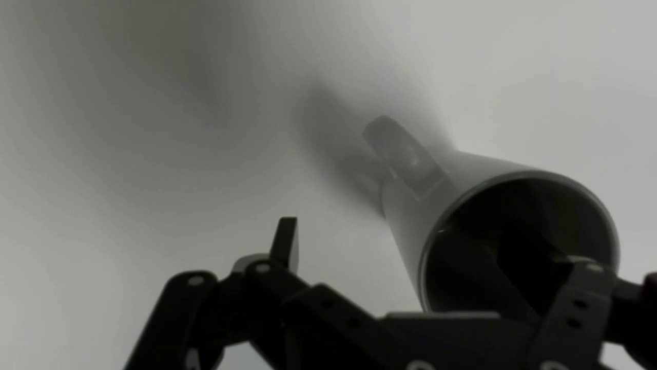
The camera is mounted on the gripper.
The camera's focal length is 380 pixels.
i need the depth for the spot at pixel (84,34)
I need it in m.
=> Looks like 0.231 m.
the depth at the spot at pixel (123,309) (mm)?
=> The depth is 283 mm.
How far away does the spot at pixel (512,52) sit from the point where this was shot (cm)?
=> Close to 25.0 cm.
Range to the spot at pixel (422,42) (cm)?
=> I'd say 24.5 cm.
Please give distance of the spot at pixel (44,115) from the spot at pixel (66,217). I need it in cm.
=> They're about 6.9 cm apart.
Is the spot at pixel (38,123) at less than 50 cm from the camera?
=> yep
